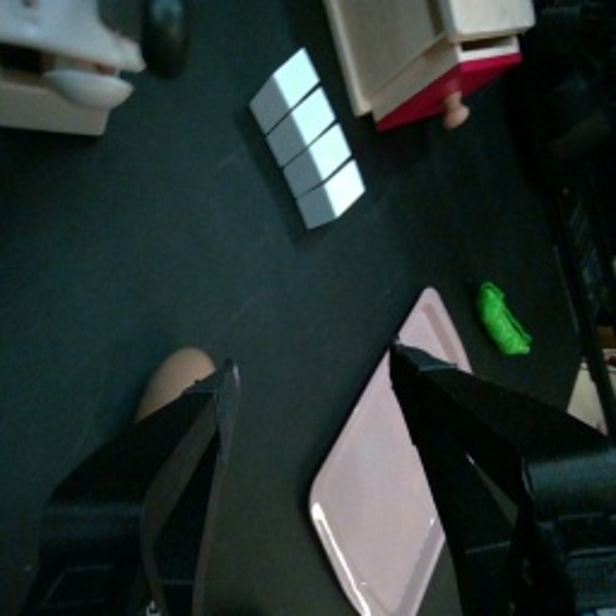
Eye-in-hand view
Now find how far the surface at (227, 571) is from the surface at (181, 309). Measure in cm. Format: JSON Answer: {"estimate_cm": 13.1}
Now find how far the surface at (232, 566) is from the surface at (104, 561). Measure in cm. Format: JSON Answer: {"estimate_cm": 19.9}
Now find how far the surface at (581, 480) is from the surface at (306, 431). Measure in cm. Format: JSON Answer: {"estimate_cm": 22.8}
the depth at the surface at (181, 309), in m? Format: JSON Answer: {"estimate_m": 0.241}
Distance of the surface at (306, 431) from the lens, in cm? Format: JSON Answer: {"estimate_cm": 28.9}
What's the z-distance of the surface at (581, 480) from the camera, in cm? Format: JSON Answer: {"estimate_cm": 7.2}
